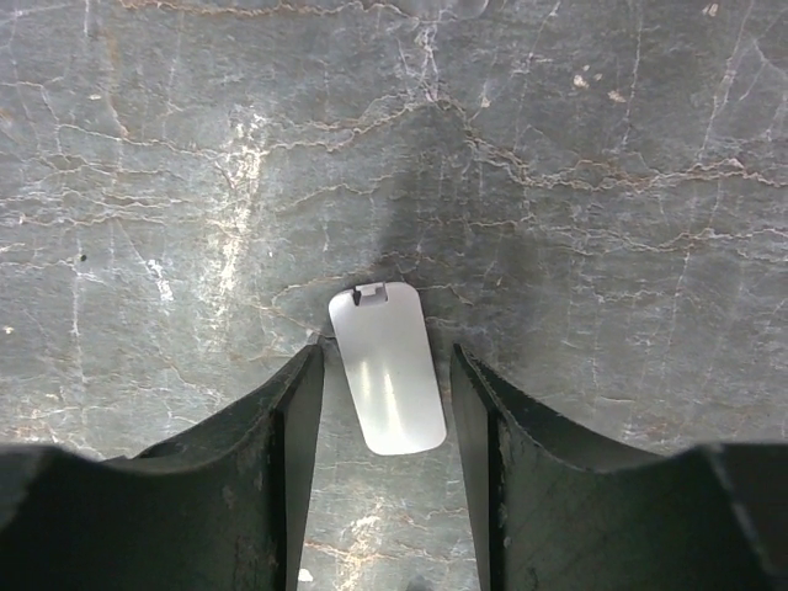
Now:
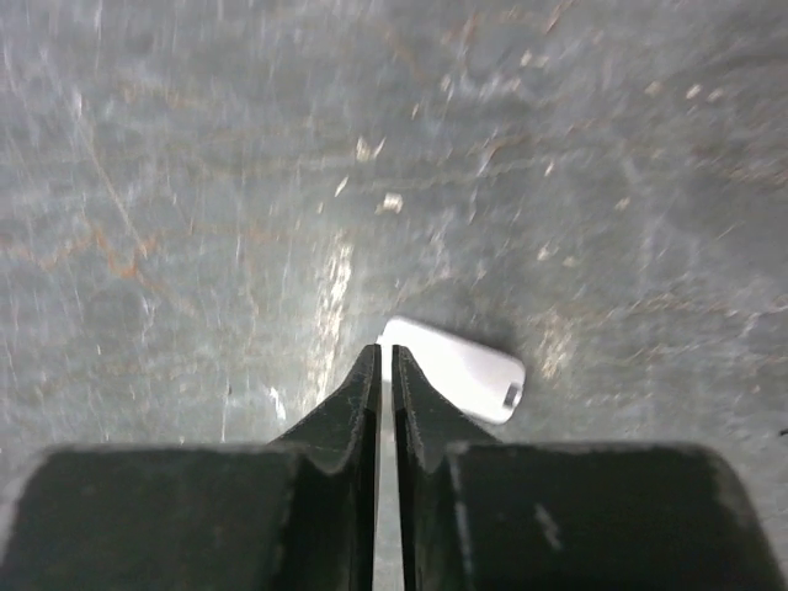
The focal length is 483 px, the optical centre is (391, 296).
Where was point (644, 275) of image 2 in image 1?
[711, 129]
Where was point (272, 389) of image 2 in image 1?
[152, 259]
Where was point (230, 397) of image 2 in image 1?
[84, 265]
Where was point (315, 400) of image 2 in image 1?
[220, 279]
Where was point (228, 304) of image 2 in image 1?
[74, 116]
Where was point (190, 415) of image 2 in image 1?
[18, 290]
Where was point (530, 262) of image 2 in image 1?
[559, 93]
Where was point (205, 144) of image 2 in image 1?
out of view
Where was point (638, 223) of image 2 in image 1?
[723, 48]
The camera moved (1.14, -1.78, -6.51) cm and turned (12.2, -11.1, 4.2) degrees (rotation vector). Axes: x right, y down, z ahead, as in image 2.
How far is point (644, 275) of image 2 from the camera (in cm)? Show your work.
Same point in image 1: (711, 129)
Lens distortion: small
Corrected for the turn = (711, 129) rotated by (-12.2, 11.1, -4.2) degrees = (830, 192)
Shift in x = 830 - 644 = 186 px
Pixels from centre = 830 - 391 = 439 px
Depth = (focal length × move right - pixels from centre × move ahead) / shift = (483 × 1.14 - 439 × (-6.51)) / 186 = (550.62 - (-2857.89)) / 186 = 3408.51 / 186 = 18.3 cm
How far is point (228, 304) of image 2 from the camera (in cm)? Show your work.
Same point in image 1: (74, 116)
Lens distortion: small
Corrected for the turn = (74, 116) rotated by (-12.2, 11.1, -4.2) degrees = (198, 254)
Shift in y = 254 - 304 = -50 px
Pixels from centre = 254 - 296 = -42 px
Depth = (focal length × move down - pixels from centre × move ahead) / shift = (483 × (-1.78) - (-42) × (-6.51)) / (-50) = (-859.74 - 273.42) / (-50) = -1133.16 / (-50) = 22.7 cm
